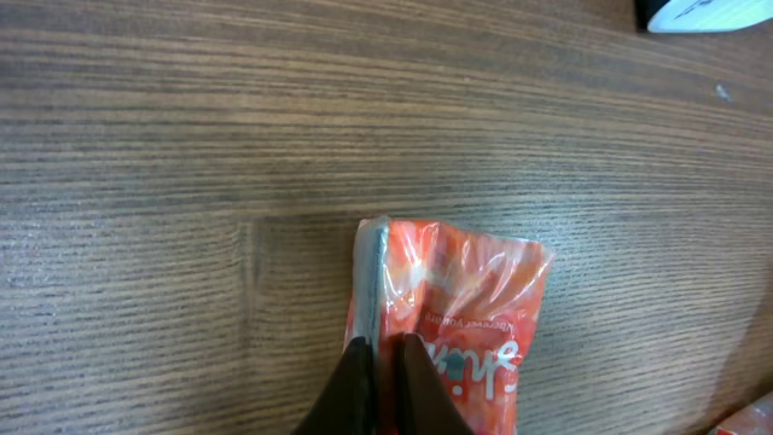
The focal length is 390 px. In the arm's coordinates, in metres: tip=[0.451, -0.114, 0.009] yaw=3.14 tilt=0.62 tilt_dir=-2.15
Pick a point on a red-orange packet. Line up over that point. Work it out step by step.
Red-orange packet: at (449, 282)
Going straight down, the gripper lands at: (383, 357)
Gap right in the picture ≈ 0.018 m
Gap up in the picture ≈ 0.017 m
Picture right, in the arm's axes = (cos(yaw), sin(yaw)) = (cos(3.14), sin(3.14)) = (-1.000, 0.002)
Picture up, in the arm's axes = (-sin(yaw), cos(yaw)) = (-0.002, -1.000)
Move = gap right * picture right + gap up * picture up = 0.018 * (-1.000, 0.002) + 0.017 * (-0.002, -1.000) = (-0.018, -0.017) m
Goal = tip + move = (0.451, -0.114) + (-0.018, -0.017) = (0.433, -0.131) m
Length of the move = sqrt((-0.018)^2 + (-0.017)^2) = 0.025 m
Lined up to begin with (within 0.02 m)? 0.025 >= 0.02, so no
